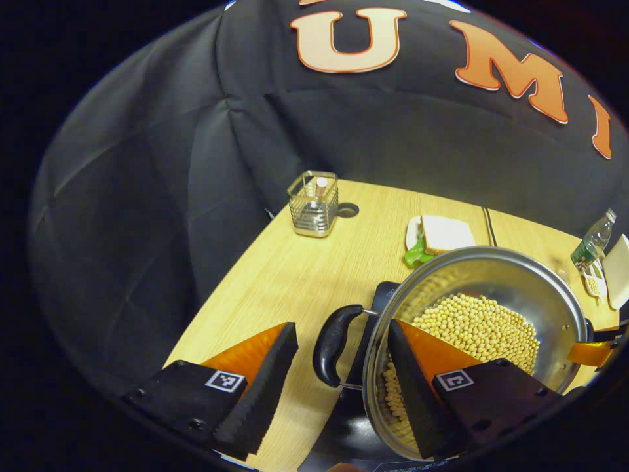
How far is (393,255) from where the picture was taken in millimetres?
361

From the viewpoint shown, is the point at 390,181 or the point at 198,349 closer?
the point at 198,349

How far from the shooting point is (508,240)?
1.094 feet

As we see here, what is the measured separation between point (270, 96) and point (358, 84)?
0.249 metres

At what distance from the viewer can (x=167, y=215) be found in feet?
1.540

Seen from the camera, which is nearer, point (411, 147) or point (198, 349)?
point (198, 349)

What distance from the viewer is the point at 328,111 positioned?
1.510 feet

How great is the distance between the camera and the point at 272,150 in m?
0.611

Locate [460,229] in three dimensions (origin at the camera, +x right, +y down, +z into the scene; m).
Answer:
(0.280, -0.016, 0.332)

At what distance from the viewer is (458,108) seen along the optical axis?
0.301 metres

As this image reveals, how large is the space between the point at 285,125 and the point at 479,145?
0.541 m

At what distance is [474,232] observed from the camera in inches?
14.57

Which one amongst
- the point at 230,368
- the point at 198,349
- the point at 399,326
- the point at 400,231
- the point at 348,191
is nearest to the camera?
the point at 230,368

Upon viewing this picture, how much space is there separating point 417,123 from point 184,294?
2.815ft

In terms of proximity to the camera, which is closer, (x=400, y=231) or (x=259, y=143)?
(x=400, y=231)

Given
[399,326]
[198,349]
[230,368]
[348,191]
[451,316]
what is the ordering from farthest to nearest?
[348,191] > [198,349] > [451,316] > [399,326] > [230,368]

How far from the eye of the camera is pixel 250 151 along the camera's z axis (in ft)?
1.992

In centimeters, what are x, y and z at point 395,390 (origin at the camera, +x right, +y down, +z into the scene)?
(5.8, 13.7, 11.1)

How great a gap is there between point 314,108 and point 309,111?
1.9cm

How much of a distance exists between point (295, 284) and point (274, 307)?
0.057 metres

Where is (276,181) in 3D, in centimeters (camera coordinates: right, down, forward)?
(-13.4, -20.9, 68.8)

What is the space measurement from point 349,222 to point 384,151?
0.251m

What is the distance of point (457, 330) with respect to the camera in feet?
0.539
